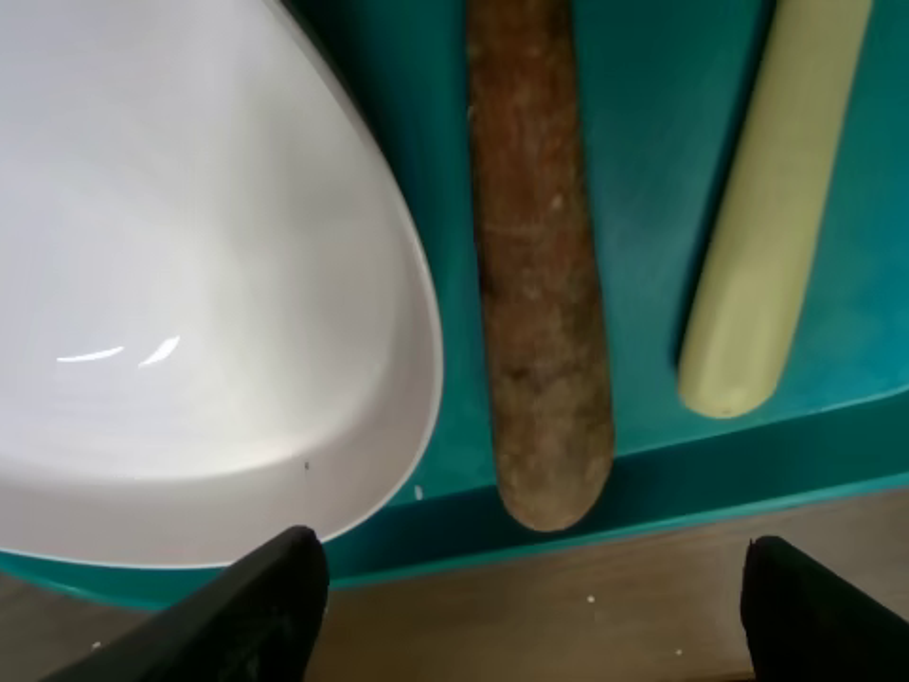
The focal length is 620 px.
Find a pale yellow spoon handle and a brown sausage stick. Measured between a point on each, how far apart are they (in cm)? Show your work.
Pale yellow spoon handle: pixel (771, 209), depth ~ 10.5 cm
Brown sausage stick: pixel (544, 328), depth ~ 10.4 cm
Offset in the image plane ~ 4.4 cm
Depth offset = 10.5 - 10.4 = 0.1 cm
Straight-line distance = sqrt(offset in the image plane**2 + depth offset**2) = sqrt(4.4**2 + 0.1**2) = 4.4 cm
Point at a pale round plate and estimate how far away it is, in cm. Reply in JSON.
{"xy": [186, 332], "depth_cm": 13.4}
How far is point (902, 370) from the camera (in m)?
0.14
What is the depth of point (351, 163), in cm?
10.2
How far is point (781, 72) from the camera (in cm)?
9.2
